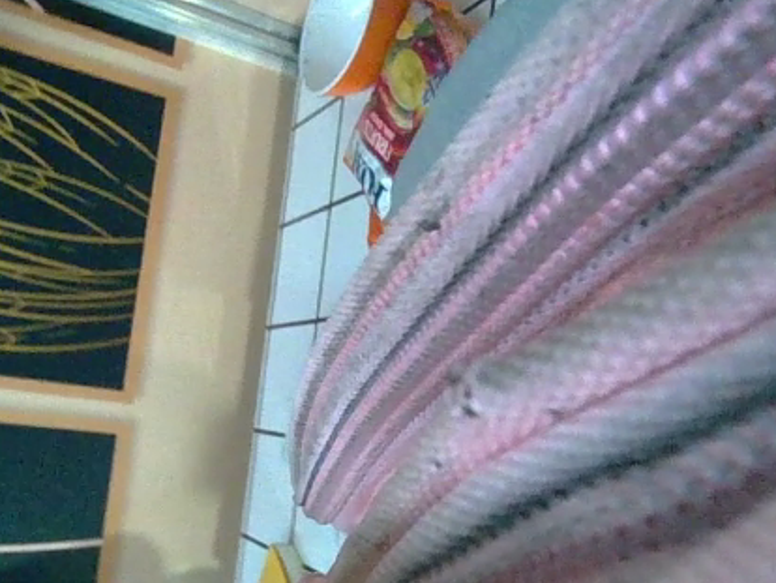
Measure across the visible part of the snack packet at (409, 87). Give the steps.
Physical span: about 13.0 cm
Edges: (364, 188), (448, 4)
Span in the image = sqrt((448 - 364)^2 + (188 - 4)^2) = 202 px
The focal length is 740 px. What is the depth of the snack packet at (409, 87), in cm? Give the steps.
Distance = focal length * physical span / span in the image = 740 * 13.0 / 202 = 47.6 cm
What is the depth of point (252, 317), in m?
0.795
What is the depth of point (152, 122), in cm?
75.8
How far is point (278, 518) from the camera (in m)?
0.644
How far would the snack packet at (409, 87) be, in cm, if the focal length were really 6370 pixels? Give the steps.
Distance = focal length * physical span / span in the image = 6370 * 13.0 / 202 = 410.0 cm
